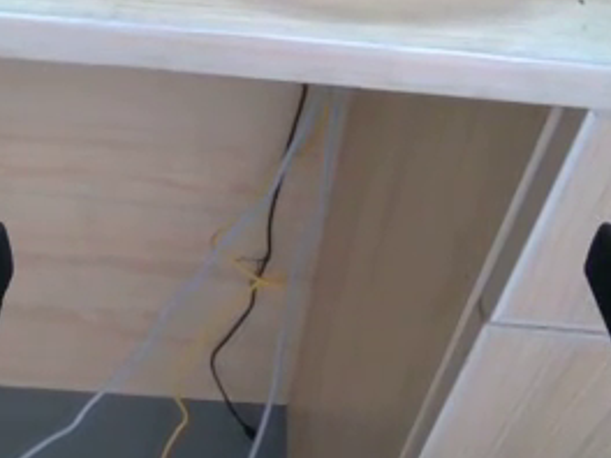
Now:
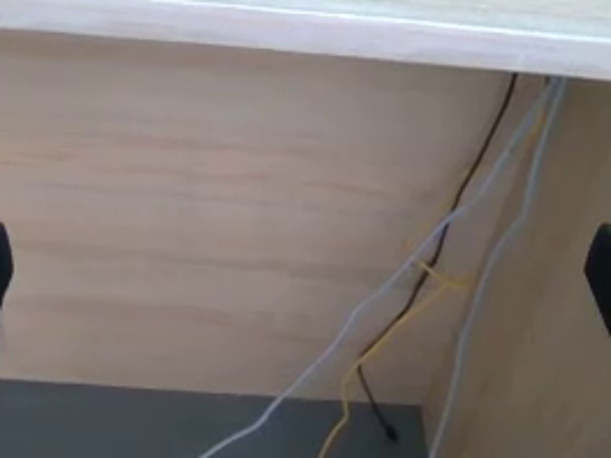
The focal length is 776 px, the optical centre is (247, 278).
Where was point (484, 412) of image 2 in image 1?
[309, 416]
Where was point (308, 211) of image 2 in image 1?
[129, 206]
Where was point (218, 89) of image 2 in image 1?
[10, 79]
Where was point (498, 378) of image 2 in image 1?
[316, 381]
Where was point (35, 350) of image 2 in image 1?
out of view
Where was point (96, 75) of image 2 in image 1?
out of view
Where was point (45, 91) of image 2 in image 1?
out of view
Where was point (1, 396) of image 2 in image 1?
out of view
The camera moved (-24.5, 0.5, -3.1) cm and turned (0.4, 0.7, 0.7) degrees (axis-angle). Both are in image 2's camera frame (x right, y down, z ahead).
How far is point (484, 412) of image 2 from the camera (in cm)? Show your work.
Match in image 1: (309, 416)
Lens distortion: small
Corrected for the turn = (309, 416) rotated by (-0.4, -0.7, -0.7) degrees = (301, 421)
Parallax in x = 301 - 484 = -183 px
Pixels from centre = 301 - 247 = 54 px
Depth = (focal length · move right - pixels from centre · move ahead) / parallax = (776 · (-24.5) - 54 · (-3.1)) / (-183) = (-19012 - (-167.4)) / (-183) = -18844.6 / (-183) = 103.0 cm
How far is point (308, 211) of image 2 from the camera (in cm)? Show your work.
Match in image 1: (129, 206)
Lens distortion: small
Corrected for the turn = (129, 206) rotated by (-0.4, -0.7, -0.7) degrees = (119, 213)
Parallax in x = 119 - 308 = -189 px
Pixels from centre = 119 - 247 = -128 px
Depth = (focal length · move right - pixels from centre · move ahead) / parallax = (776 · (-24.5) - (-128) · (-3.1)) / (-189) = (-19012 - 396.8) / (-189) = -19408.8 / (-189) = 102.7 cm
